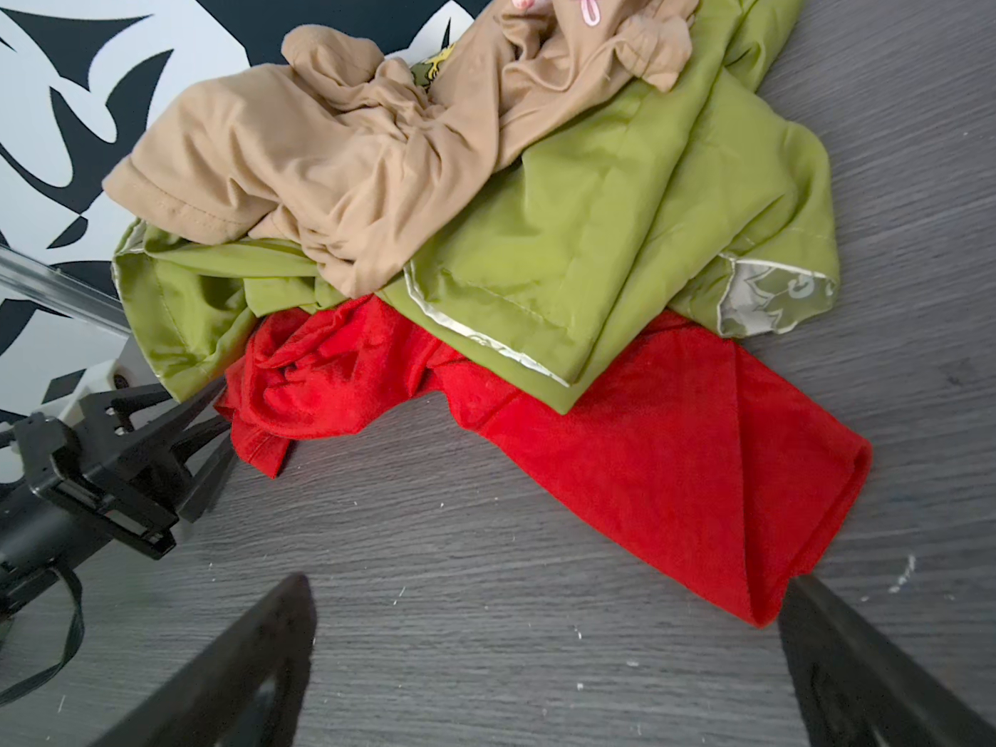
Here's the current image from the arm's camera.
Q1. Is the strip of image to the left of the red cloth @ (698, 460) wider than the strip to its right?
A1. yes

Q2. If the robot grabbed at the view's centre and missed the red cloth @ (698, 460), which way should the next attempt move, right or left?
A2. right

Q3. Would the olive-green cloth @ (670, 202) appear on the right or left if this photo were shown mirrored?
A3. left

